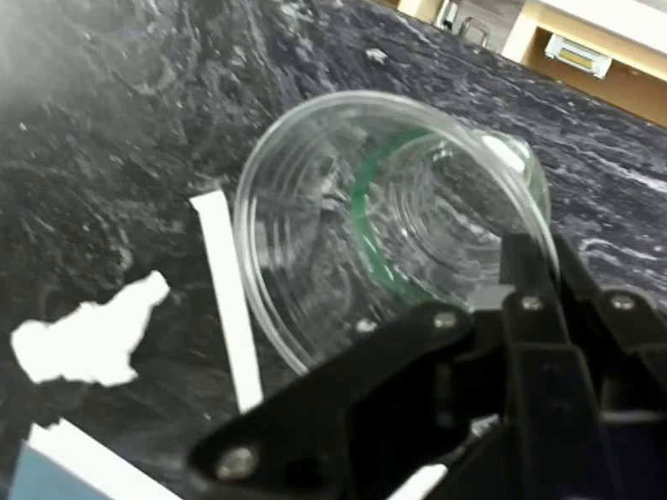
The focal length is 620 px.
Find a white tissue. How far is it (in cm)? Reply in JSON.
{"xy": [76, 348], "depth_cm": 43.4}
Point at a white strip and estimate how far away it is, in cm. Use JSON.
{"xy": [212, 206], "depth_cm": 38.5}
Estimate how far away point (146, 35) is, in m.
0.385
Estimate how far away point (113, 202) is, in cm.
41.1
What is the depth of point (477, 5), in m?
0.395
